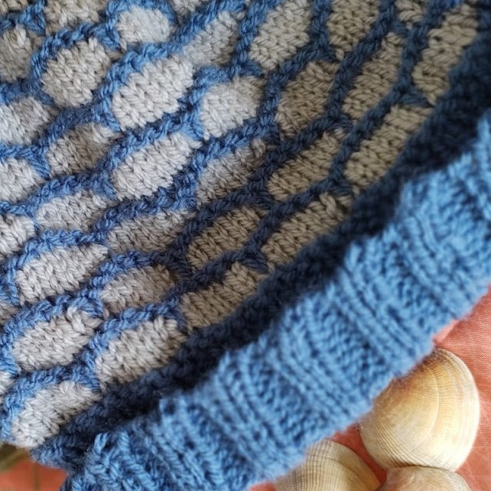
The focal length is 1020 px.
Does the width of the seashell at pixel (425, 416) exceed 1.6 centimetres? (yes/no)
Yes.
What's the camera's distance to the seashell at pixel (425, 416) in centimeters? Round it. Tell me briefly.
28 centimetres, roughly.
